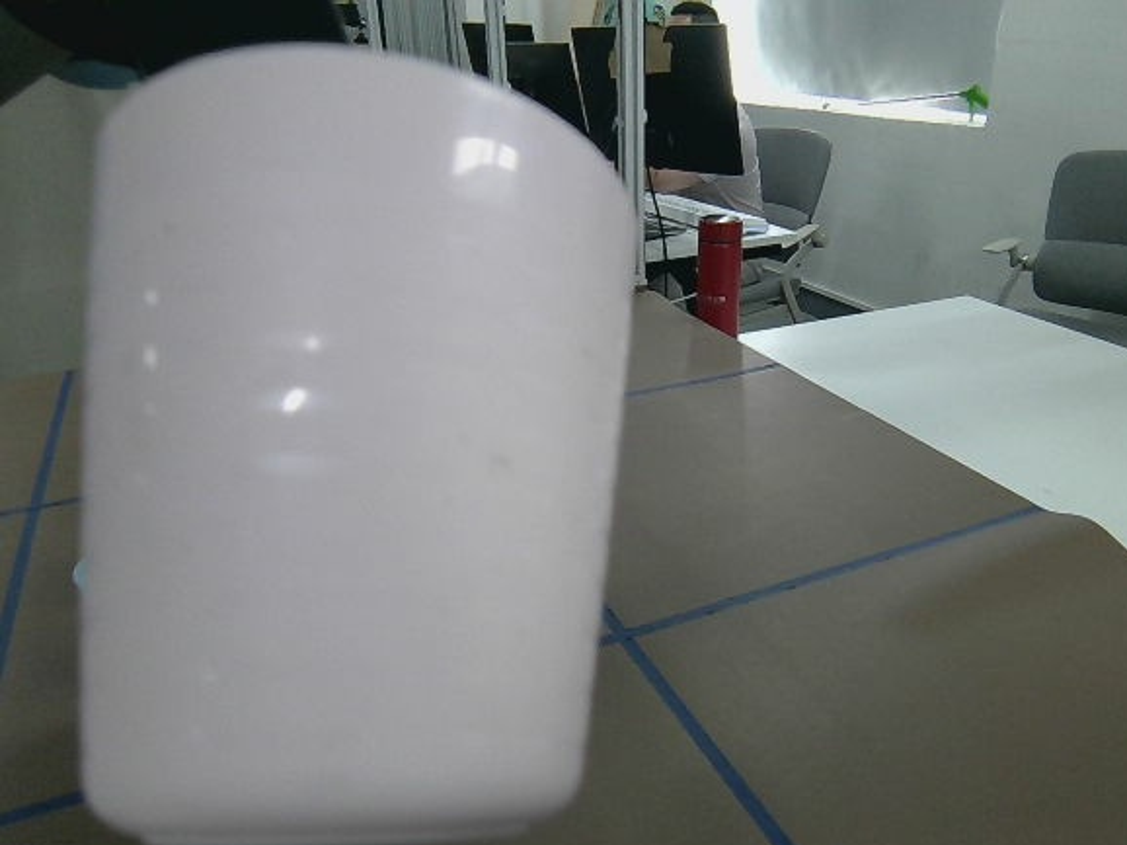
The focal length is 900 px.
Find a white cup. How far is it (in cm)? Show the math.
Pixel: (361, 258)
Edges: (87, 440), (615, 463)
Apparent size = √((615 − 87)² + (463 − 440)²) = 529 px
True size ≈ 7.9 cm
Distance = focal length × true size ÷ apparent size = 900 × 7.9 ÷ 529 = 13.4 cm
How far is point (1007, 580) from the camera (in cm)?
68.5
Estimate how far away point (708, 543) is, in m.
0.744
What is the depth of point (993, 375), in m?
1.344
